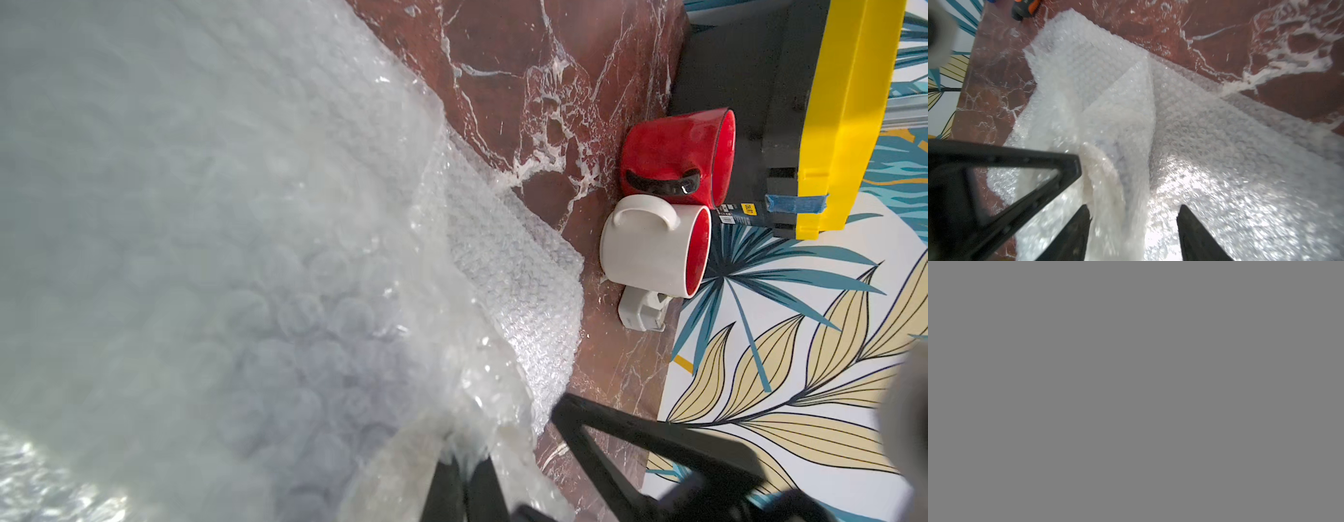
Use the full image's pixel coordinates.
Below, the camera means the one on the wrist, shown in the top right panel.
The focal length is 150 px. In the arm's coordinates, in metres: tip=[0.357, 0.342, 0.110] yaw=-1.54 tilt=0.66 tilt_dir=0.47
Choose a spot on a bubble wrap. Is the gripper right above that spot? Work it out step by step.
Bubble wrap: at (1198, 180)
Where the gripper would land: (1156, 181)
Error right in the image ≈ 0.048 m
Error up in the image ≈ 0.006 m
Image right, in the arm's axes = (cos(yaw), sin(yaw)) = (cos(-1.54), sin(-1.54)) = (0.031, -1.000)
Image up, in the arm's axes = (-sin(yaw), cos(yaw)) = (1.000, 0.031)
Move = error right × image right + error up × image up = 0.048 × (0.031, -1.000) + 0.006 × (1.000, 0.031) = (0.007, -0.048) m
Target = tip + move = (0.357, 0.342) + (0.007, -0.048) = (0.364, 0.294) m
Distance to move = √(0.007² + (-0.048)²) = 0.049 m
Lined up (within 0.02 m)? 0.049 ≥ 0.02, so no
